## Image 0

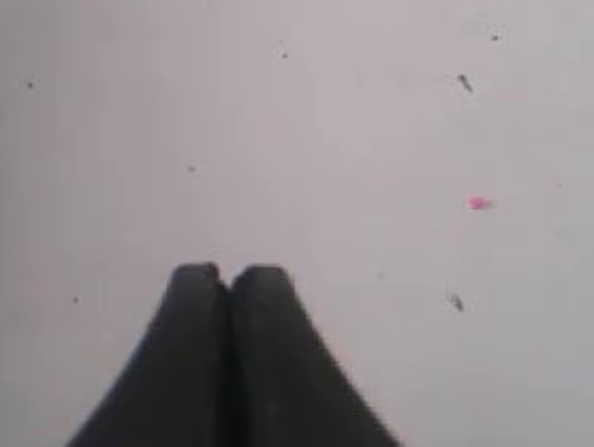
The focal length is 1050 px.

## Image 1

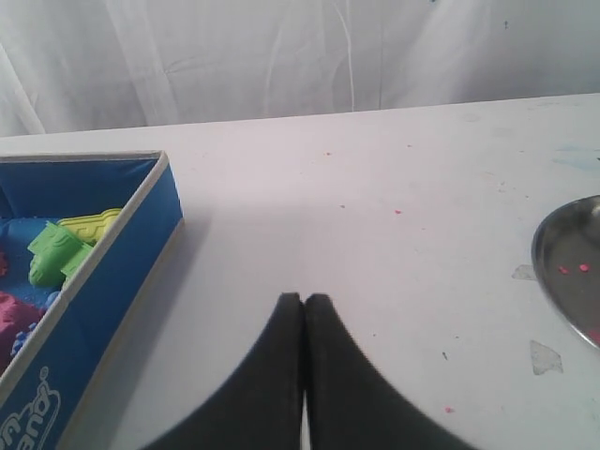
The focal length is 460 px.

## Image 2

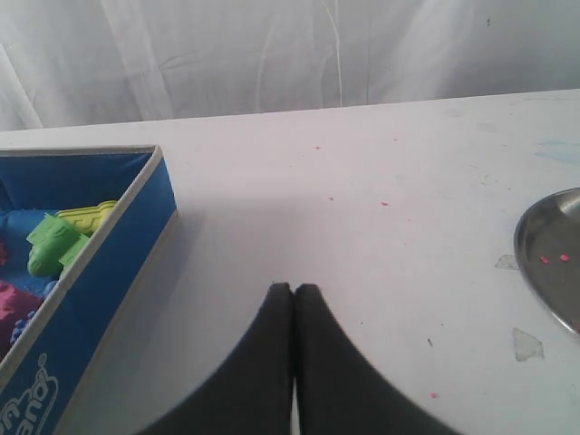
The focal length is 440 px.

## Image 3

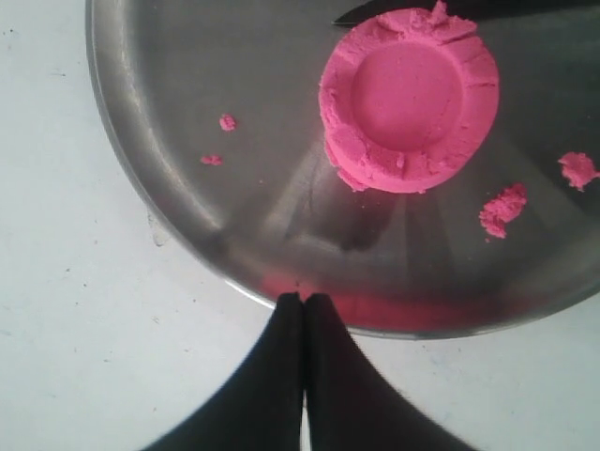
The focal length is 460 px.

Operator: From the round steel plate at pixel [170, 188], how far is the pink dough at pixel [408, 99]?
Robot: About 10.4 cm
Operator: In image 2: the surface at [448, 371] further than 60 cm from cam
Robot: Nope
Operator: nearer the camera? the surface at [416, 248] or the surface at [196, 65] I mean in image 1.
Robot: The surface at [416, 248]
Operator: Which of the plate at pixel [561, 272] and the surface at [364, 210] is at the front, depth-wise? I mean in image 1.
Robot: The plate at pixel [561, 272]
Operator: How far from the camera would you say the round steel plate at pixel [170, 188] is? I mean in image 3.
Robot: About 19.8 cm
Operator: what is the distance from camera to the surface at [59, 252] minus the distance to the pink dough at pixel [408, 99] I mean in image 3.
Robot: About 5.0 cm
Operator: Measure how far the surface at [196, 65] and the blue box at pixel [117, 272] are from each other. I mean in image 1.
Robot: About 48.1 cm
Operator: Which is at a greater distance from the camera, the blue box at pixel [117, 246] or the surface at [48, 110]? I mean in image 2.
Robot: The surface at [48, 110]
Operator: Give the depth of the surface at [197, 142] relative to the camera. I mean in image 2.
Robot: About 67.4 cm
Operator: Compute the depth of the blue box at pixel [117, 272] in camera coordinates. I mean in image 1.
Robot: About 38.2 cm
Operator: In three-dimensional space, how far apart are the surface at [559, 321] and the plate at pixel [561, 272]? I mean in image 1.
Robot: About 5.6 cm
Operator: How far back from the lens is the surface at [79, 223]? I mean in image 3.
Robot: About 21.3 cm
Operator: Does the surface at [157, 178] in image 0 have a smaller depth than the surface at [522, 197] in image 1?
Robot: Yep
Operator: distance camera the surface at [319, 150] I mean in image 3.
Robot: About 19.5 cm
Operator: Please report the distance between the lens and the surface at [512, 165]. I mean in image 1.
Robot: About 57.3 cm
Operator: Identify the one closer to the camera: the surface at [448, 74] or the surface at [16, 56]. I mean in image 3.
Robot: The surface at [448, 74]
